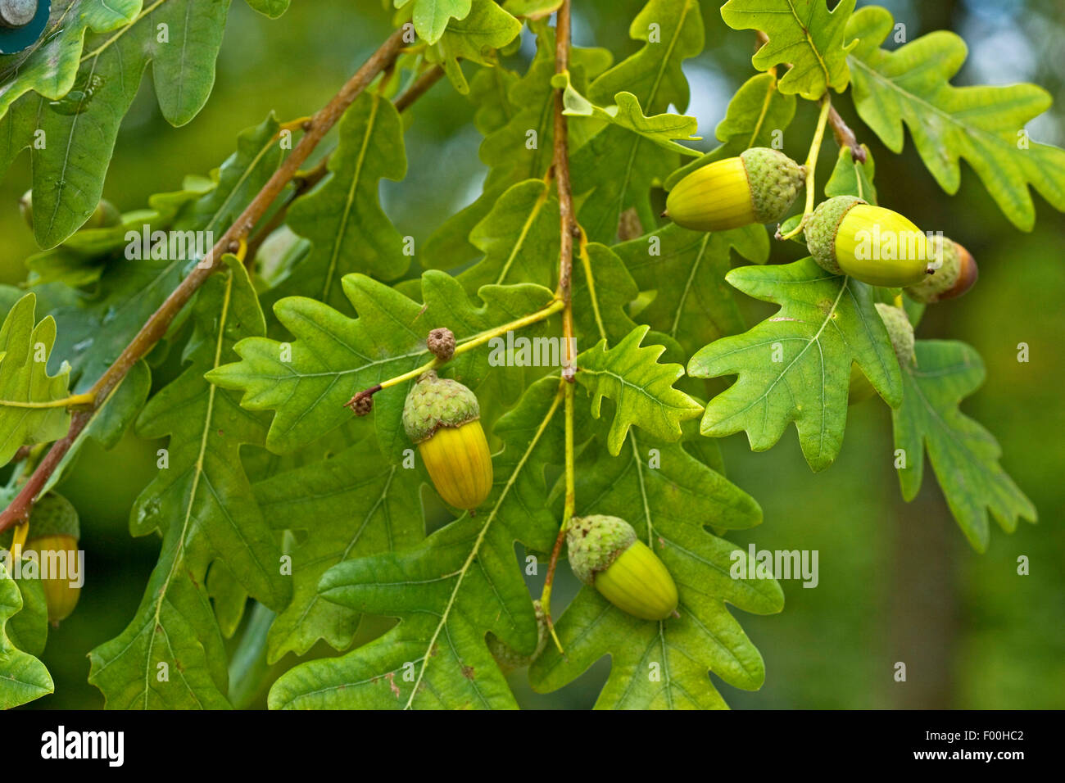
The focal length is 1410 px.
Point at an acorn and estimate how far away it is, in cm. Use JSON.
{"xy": [450, 439], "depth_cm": 29.1}
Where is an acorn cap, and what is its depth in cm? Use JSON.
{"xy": [437, 406], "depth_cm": 29.1}
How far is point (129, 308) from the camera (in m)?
0.377
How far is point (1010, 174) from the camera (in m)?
0.361
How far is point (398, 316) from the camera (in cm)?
30.8
